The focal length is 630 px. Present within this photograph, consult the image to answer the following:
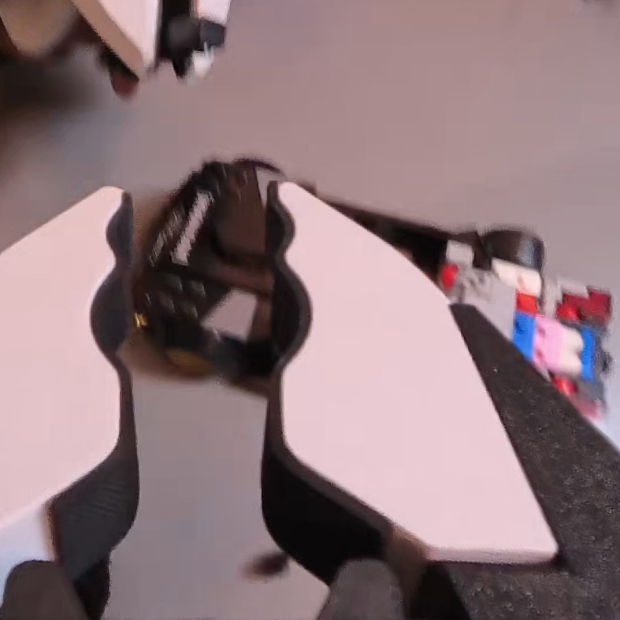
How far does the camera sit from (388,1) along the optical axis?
1.016 ft

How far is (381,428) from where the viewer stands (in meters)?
0.080

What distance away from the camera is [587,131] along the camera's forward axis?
290 mm

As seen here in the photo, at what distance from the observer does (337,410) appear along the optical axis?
81 mm

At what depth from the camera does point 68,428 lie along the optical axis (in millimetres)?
73

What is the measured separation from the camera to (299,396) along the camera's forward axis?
82mm

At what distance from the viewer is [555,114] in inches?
11.50

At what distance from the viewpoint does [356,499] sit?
0.072 meters

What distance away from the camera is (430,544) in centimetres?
6.9
